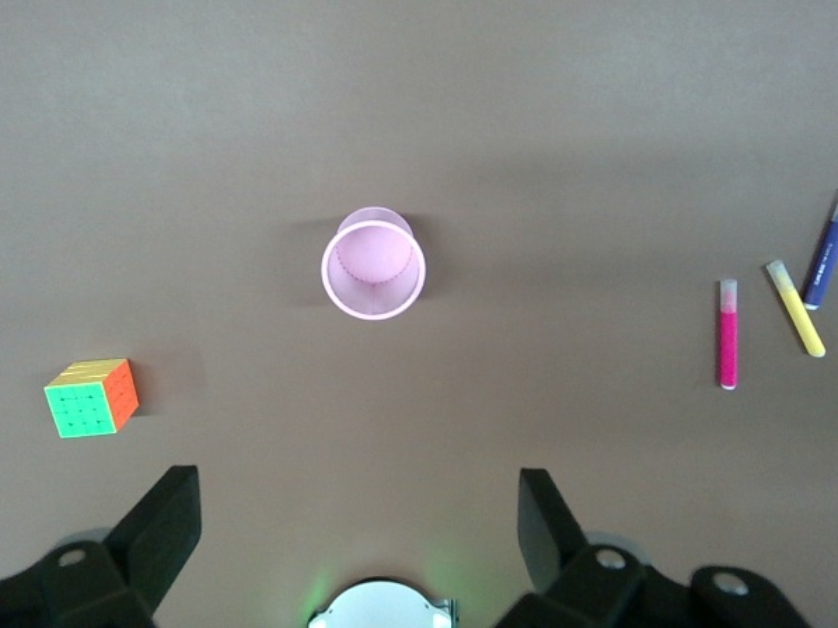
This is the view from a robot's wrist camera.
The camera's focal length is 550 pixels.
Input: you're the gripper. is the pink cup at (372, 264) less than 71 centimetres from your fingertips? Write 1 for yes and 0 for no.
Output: 1
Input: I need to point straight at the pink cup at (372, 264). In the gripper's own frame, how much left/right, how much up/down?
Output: left: 1.3 centimetres, up: 6.1 centimetres
